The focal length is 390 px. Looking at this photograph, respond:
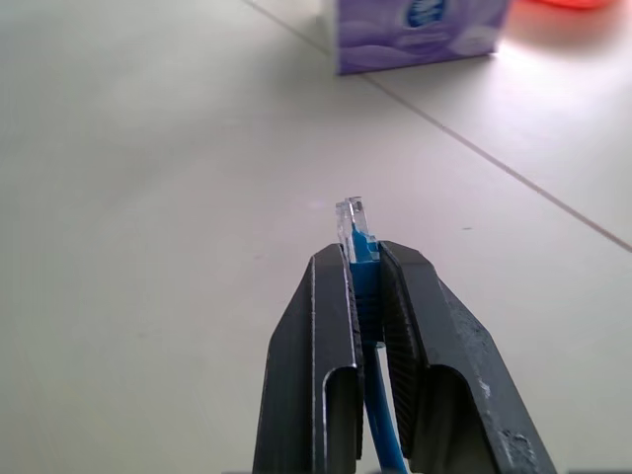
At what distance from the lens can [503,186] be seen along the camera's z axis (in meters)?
0.233

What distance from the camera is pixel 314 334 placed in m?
0.064

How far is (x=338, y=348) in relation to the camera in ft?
0.200

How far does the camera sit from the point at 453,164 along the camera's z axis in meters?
0.246

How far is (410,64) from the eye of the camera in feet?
0.986

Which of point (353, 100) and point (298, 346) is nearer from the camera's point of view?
point (298, 346)

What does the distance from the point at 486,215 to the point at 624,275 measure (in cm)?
7.2

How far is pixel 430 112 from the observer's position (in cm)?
27.3

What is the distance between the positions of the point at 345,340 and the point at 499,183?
0.688 feet

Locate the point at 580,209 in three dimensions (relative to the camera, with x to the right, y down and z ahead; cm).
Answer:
(15.3, -1.5, 21.9)

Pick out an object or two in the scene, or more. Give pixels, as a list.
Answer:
- cable [358,248]

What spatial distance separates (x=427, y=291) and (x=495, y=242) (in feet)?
0.536

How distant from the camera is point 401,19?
273 millimetres

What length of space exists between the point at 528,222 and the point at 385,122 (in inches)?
4.48

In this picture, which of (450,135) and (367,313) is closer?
(367,313)

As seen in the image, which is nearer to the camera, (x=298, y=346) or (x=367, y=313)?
(x=298, y=346)

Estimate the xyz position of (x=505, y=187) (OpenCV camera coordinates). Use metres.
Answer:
(0.117, -0.030, 0.233)

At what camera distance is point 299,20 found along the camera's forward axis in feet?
1.151
